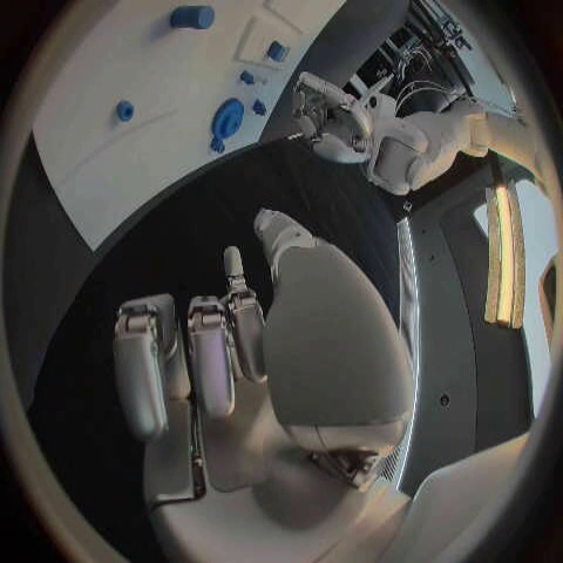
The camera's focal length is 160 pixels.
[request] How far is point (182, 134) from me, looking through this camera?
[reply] I'd say 6.0 in.
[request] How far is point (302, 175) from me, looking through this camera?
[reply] I'd say 39.5 in.
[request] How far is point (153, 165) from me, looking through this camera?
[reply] I'd say 5.7 in.
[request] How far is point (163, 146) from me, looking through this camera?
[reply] I'd say 5.5 in.
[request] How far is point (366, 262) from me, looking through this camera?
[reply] I'd say 47.1 in.
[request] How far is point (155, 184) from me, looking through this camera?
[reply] I'd say 6.8 in.
